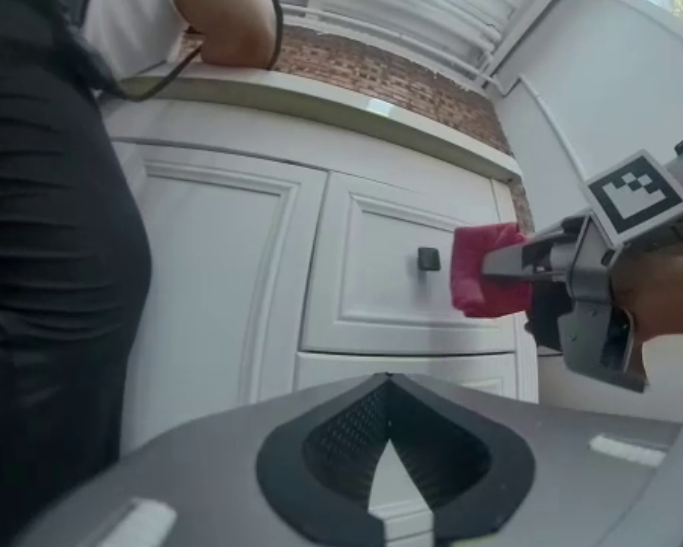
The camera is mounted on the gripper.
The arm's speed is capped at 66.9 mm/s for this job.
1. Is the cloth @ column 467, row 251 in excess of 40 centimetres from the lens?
No.
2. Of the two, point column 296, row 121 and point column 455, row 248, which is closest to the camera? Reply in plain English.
Out of point column 296, row 121 and point column 455, row 248, closest to the camera is point column 455, row 248.
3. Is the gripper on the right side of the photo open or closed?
It is closed on something soft and pinkish-red.
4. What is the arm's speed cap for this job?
66.9 mm/s
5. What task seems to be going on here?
Wiping a white cabinet
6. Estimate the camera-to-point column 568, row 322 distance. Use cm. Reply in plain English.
Point column 568, row 322 has a depth from the camera of 11.2 centimetres.
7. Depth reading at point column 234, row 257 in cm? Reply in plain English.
In this image, the depth of point column 234, row 257 is roughly 23.9 centimetres.
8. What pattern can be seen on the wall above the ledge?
Reddish-brown brickwork
